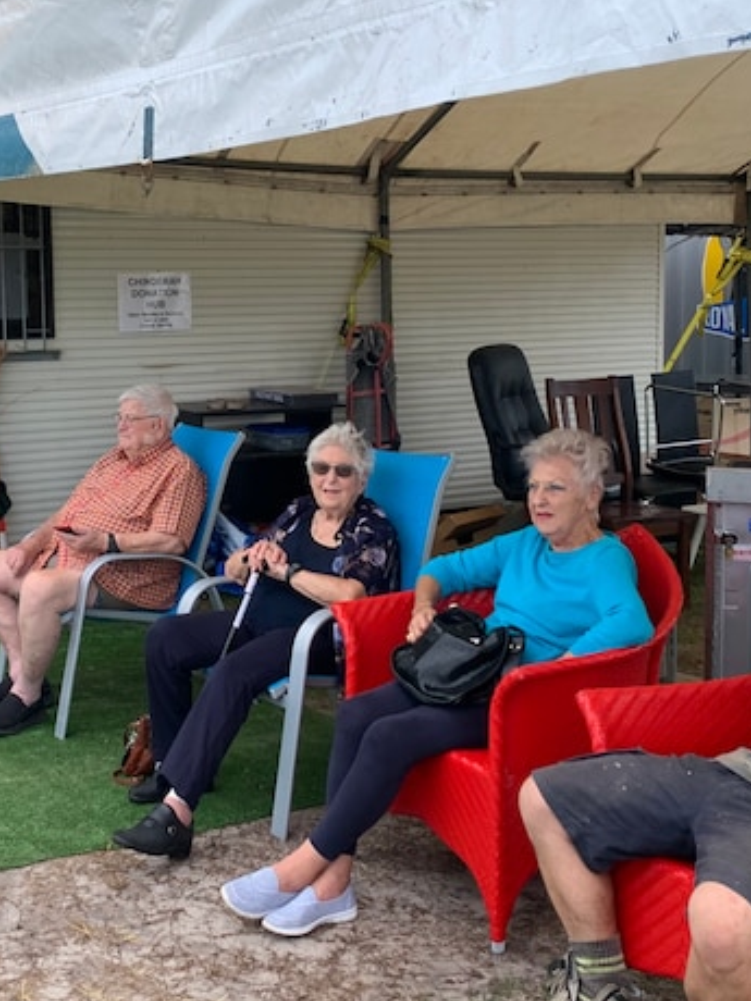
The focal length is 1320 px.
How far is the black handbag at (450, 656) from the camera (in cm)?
277.1
